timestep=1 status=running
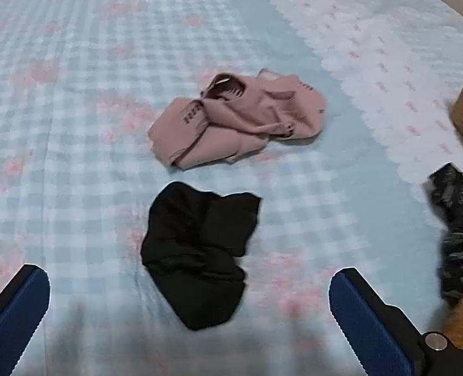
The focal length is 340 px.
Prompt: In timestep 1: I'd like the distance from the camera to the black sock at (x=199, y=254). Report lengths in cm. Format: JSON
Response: {"value_cm": 15.2}

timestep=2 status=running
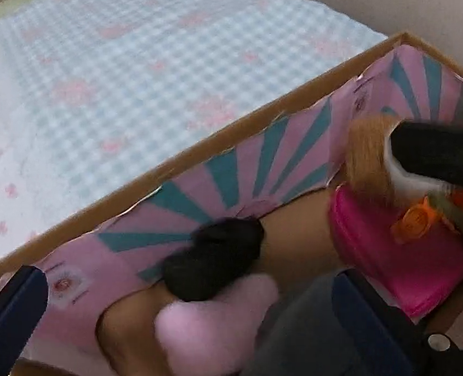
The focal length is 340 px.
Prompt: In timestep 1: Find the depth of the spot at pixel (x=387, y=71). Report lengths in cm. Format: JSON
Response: {"value_cm": 34.2}

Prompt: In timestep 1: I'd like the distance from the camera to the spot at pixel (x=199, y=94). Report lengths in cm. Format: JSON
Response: {"value_cm": 26.2}

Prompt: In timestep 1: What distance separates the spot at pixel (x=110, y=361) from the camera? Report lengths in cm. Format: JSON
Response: {"value_cm": 13.6}

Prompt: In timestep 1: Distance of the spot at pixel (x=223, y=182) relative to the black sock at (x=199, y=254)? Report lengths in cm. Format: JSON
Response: {"value_cm": 6.9}

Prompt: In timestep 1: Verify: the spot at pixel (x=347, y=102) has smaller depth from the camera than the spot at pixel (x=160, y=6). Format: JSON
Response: {"value": true}

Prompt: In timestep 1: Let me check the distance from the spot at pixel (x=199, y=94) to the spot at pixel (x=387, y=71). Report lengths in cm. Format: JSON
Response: {"value_cm": 22.7}

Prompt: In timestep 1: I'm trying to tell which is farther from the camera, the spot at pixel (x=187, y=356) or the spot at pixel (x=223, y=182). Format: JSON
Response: {"value": "spot at pixel (x=223, y=182)"}

